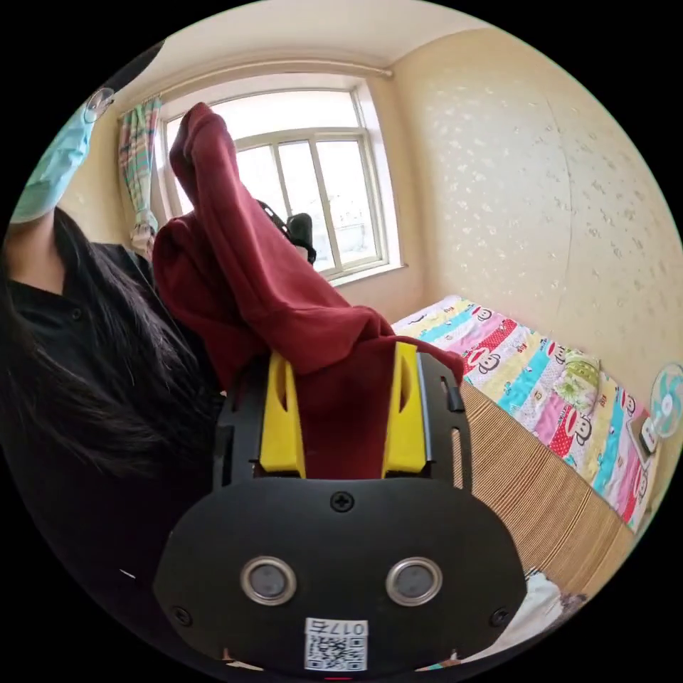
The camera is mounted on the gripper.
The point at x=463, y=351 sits 140.4 centimetres from the camera.
